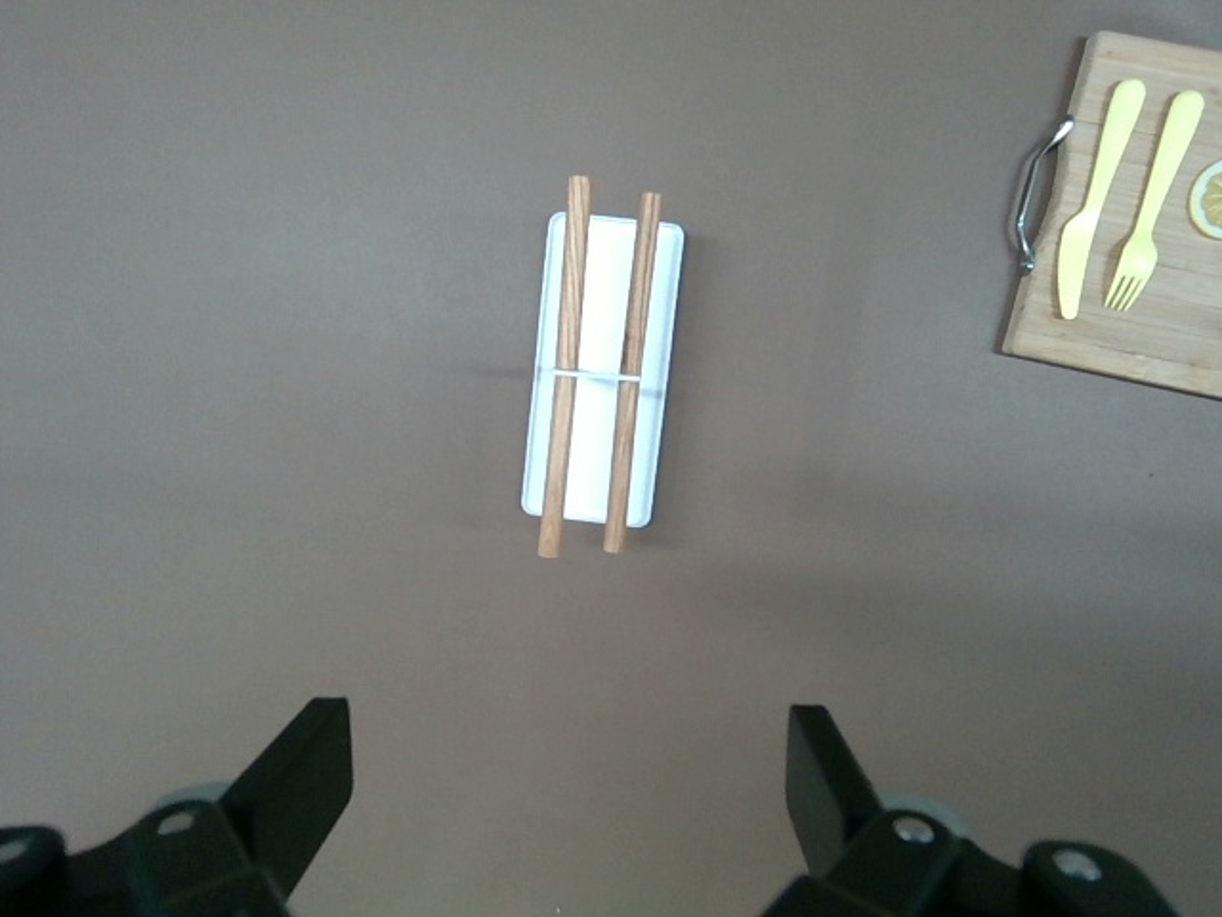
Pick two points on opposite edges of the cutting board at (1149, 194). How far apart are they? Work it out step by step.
Real size ≈ 24.1 cm
Edge pixels: (1110, 375), (1181, 46)
Apparent size = √((1181 − 1110)² + (375 − 46)²) = 337 px
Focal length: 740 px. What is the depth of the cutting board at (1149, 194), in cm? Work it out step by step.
Depth = focal length × real size / apparent size = 740 × 24.1 / 337 = 52.9 cm
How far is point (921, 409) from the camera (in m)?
0.59
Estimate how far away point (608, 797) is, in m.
0.64
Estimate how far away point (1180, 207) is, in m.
0.55
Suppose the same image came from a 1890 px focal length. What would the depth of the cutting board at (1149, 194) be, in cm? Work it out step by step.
Depth = focal length × real size / apparent size = 1890 × 24.1 / 337 = 135.2 cm
